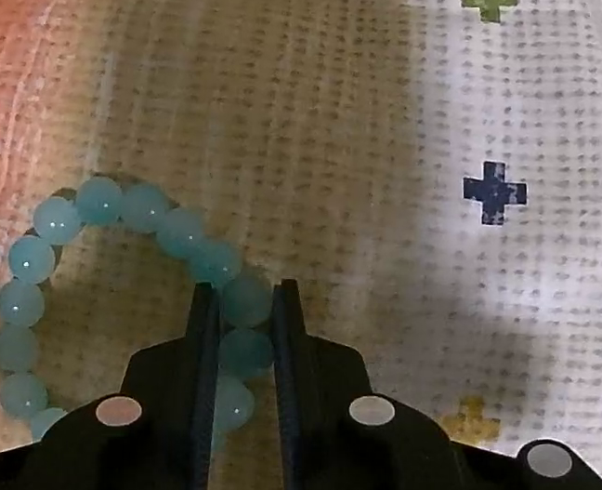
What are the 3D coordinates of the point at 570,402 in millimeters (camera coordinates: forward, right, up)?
(122, 64, -39)

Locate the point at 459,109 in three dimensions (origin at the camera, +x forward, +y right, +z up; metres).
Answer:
(0.139, 0.041, 0.034)

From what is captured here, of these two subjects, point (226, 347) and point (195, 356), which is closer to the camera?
point (195, 356)

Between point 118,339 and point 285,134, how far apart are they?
0.206ft

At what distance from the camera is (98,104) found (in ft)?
0.45

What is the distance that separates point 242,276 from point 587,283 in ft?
0.27

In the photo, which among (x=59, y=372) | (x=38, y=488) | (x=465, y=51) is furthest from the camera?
(x=465, y=51)

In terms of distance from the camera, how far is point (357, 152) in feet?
0.45

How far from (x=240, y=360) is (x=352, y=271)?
1.26 inches

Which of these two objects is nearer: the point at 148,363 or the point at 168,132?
the point at 148,363

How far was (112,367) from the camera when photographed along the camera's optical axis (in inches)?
4.84

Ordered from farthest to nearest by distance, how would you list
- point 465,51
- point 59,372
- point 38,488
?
point 465,51
point 59,372
point 38,488

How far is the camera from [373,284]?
0.424 feet

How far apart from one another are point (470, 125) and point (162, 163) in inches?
3.05

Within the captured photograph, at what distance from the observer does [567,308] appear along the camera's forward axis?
0.416 feet

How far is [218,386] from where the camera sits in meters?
0.12

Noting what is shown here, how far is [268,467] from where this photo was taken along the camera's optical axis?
11.9cm

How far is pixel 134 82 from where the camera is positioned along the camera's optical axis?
139 millimetres

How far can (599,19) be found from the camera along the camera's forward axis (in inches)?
5.65

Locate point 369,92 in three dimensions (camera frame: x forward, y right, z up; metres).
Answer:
(0.140, 0.018, 0.038)

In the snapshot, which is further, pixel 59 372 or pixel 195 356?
pixel 59 372

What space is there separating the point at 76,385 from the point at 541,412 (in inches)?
4.20

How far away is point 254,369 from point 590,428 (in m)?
0.08
